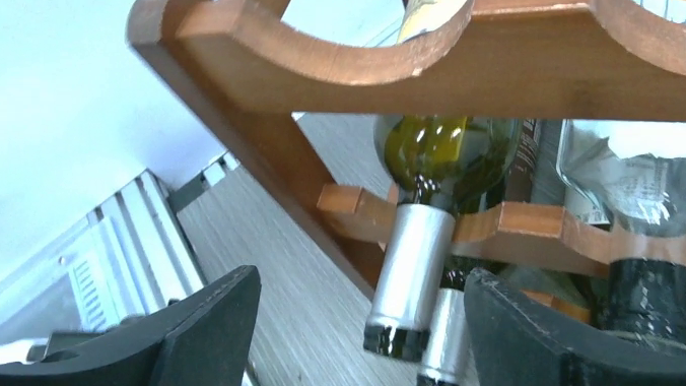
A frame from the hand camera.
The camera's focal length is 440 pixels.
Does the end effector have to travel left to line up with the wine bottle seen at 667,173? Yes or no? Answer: no
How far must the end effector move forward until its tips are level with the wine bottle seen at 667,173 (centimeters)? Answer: Something like 4.0 centimeters.
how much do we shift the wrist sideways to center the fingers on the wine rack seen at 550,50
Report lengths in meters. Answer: From here, 0.046 meters to the right.
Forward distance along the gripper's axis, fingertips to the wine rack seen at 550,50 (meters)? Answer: Estimated 0.015 meters.
